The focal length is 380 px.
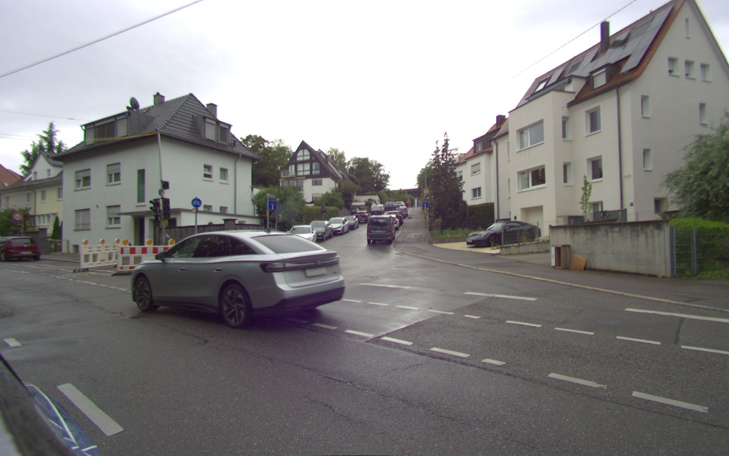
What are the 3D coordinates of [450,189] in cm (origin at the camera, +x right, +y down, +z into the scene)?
(767, -300, 3171)

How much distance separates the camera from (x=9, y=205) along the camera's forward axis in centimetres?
4834

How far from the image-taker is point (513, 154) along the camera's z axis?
28.7m

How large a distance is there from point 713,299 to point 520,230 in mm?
12898

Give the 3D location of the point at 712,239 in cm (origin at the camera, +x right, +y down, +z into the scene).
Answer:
(983, 34, 1052)

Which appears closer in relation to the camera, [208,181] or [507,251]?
[507,251]

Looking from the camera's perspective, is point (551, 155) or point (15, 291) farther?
point (551, 155)

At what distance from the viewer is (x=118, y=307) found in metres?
8.10

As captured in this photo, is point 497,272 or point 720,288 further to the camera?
point 497,272

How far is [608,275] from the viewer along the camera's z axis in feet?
35.2

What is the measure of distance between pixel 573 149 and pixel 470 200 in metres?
21.4

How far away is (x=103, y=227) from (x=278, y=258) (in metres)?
27.7

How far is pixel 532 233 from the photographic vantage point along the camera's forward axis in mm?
21743

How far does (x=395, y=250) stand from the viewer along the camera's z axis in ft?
76.4

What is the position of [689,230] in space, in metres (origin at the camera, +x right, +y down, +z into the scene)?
(9.08, 0.10, 10.41)

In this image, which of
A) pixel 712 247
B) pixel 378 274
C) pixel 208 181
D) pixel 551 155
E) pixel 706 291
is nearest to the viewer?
pixel 378 274

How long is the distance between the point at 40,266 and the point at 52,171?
32660 mm

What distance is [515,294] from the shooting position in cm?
822

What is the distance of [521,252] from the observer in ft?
58.6

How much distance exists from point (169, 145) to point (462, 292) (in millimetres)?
22892

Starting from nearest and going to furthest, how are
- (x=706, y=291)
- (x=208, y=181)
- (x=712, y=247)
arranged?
(x=706, y=291) < (x=712, y=247) < (x=208, y=181)

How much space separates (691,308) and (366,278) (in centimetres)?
574

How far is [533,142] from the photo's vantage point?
29162mm
